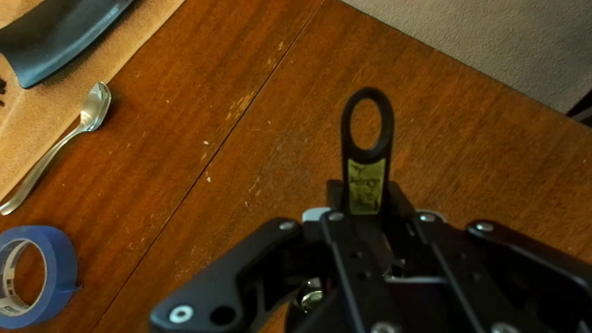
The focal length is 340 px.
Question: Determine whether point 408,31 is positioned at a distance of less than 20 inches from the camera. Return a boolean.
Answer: false

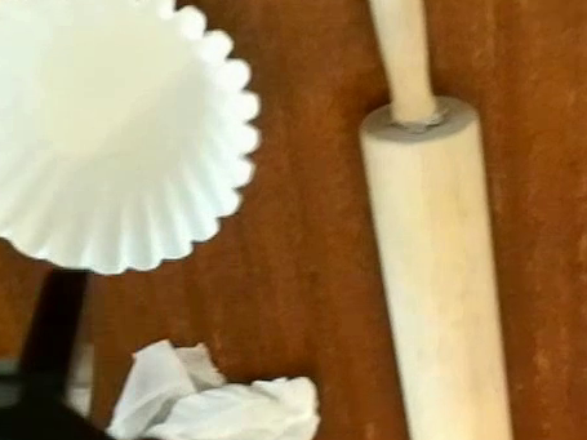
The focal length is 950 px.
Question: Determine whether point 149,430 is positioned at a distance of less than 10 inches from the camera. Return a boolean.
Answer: false

